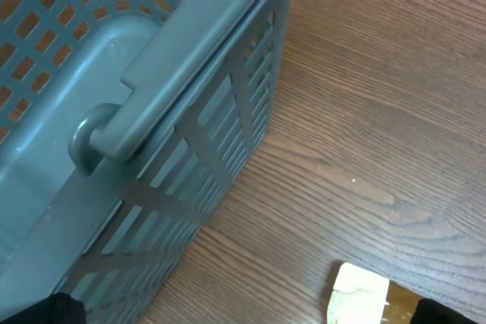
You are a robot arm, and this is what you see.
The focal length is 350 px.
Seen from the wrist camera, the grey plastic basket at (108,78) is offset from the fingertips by 153 millimetres left.
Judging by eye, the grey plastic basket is 389 millimetres from the camera.
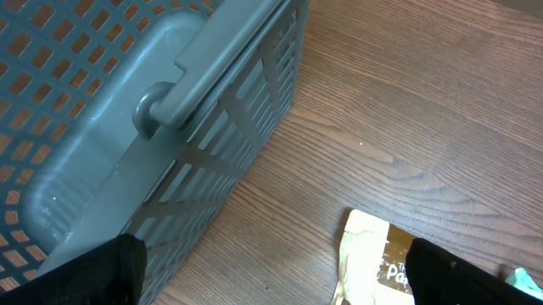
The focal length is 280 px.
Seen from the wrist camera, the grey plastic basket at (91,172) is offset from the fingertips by 245 millimetres left.
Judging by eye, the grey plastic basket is 369 millimetres from the camera.
